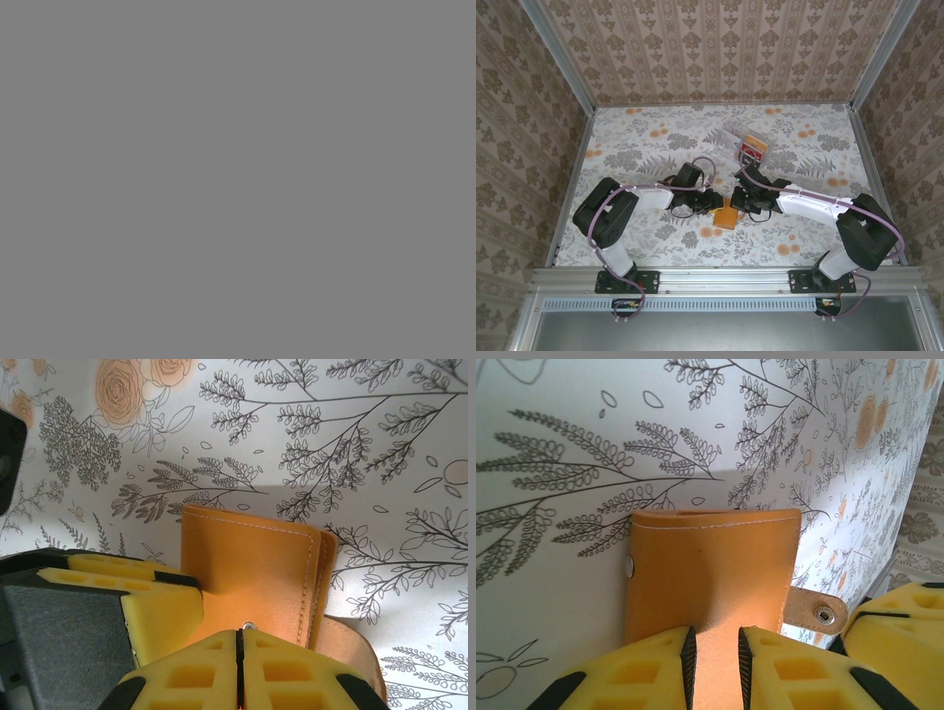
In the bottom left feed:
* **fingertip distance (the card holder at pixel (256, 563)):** 40 millimeters
